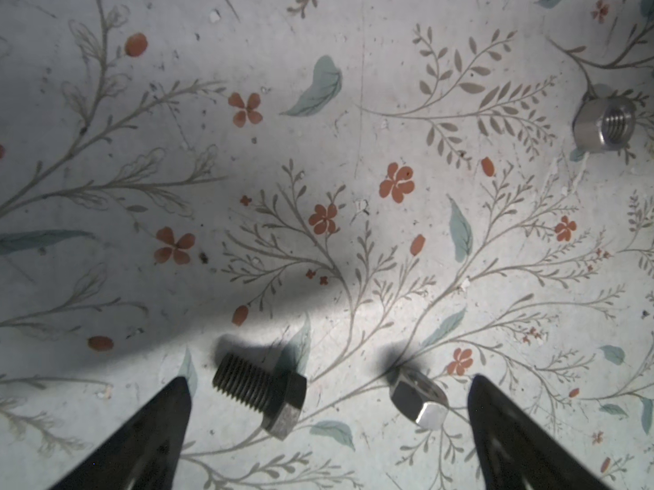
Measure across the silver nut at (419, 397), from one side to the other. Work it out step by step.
Actual size ~ 2.0 cm
Opposite edges: (406, 417), (432, 380)
Size in the image = sqrt((432 - 406)**2 + (417 - 380)**2) = 45 px
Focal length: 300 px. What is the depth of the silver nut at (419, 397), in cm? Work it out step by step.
Depth = focal length * actual size / size in the image = 300 * 2.0 / 45 = 13.3 cm
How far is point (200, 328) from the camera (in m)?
0.119
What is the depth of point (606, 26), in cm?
15.1
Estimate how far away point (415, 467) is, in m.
0.160
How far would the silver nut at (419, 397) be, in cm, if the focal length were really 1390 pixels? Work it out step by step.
Depth = focal length * actual size / size in the image = 1390 * 2.0 / 45 = 61.8 cm
